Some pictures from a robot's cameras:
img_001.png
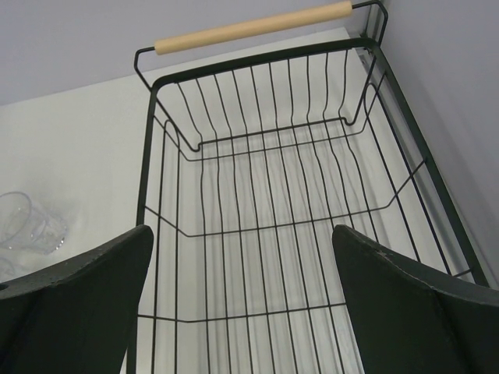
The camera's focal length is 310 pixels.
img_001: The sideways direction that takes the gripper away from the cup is right.
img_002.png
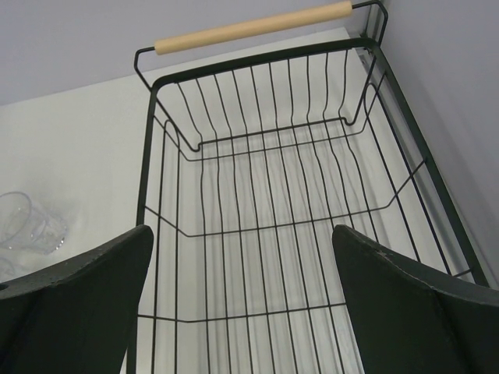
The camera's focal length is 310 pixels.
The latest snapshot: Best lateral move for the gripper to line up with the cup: left.
